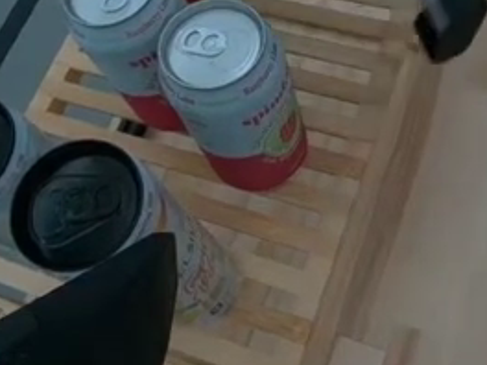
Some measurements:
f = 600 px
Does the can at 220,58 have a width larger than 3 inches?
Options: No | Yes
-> No
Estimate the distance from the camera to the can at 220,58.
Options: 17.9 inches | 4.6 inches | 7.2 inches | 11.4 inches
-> 11.4 inches
